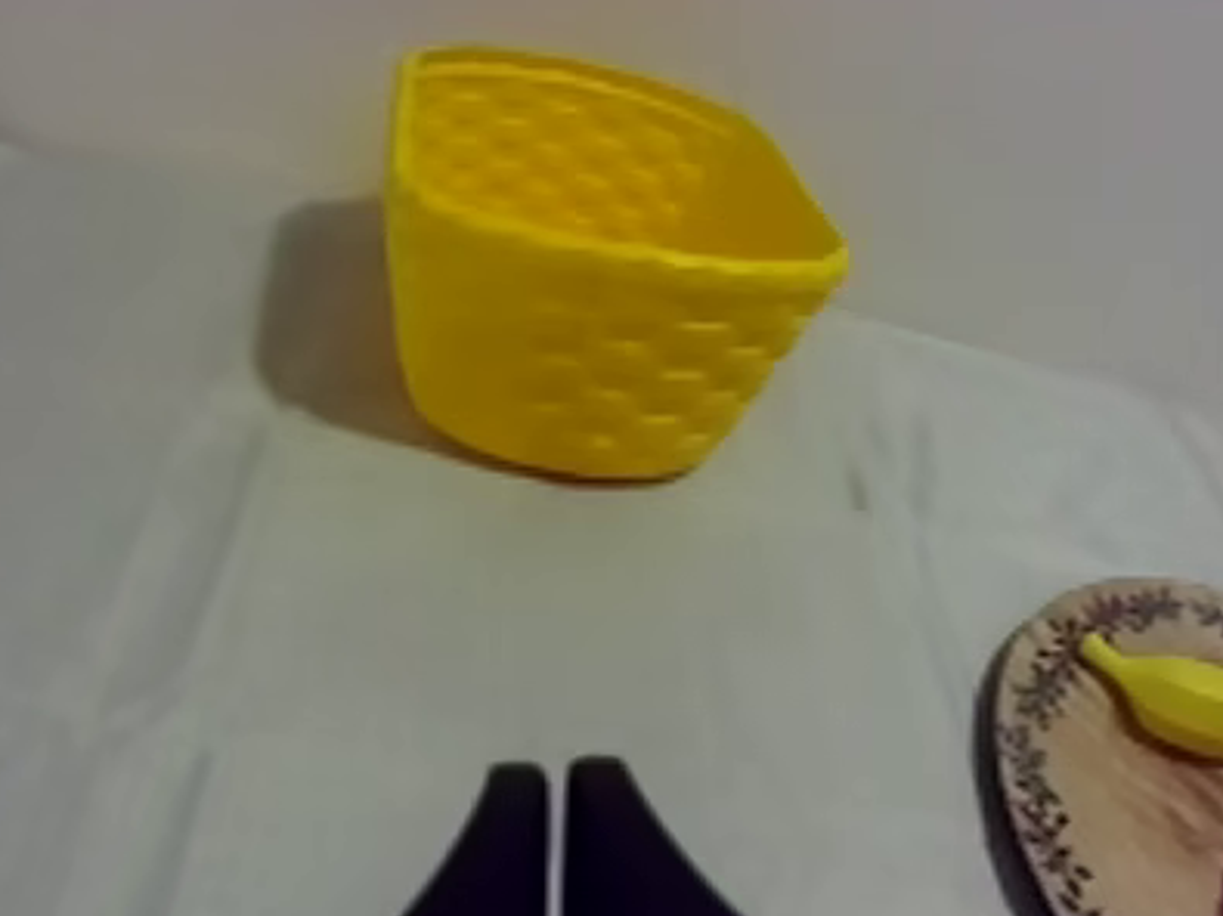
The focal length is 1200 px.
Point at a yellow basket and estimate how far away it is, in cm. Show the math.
Position in the image: (630, 338)
Opposite edges: (388, 237), (816, 308)
Apparent size = √((816 − 388)² + (308 − 237)²) = 434 px
Real size ≈ 17.0 cm
Depth = focal length × real size ÷ apparent size = 1200 × 17.0 ÷ 434 = 47.0 cm
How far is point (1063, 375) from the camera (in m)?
0.71
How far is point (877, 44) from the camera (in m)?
0.61
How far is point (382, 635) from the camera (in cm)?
40.7
